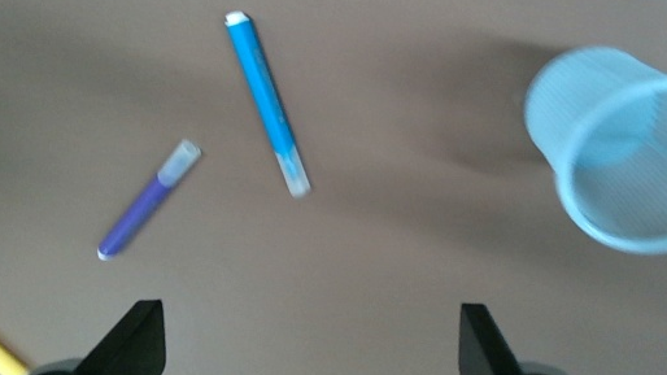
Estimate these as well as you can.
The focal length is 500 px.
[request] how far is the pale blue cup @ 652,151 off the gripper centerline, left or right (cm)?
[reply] Just about 20.0 cm to the right.
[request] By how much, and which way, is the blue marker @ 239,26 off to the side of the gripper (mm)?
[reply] For the blue marker @ 239,26: 59 mm to the left.
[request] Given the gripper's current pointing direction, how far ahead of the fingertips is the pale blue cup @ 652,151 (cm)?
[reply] Estimated 14.9 cm.
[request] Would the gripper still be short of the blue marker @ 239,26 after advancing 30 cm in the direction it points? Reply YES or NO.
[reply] NO
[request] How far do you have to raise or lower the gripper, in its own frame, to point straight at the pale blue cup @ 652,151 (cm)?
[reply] The TCP, moving up or down in the gripper frame to center on the pale blue cup @ 652,151, needs to go 3.1 cm up.
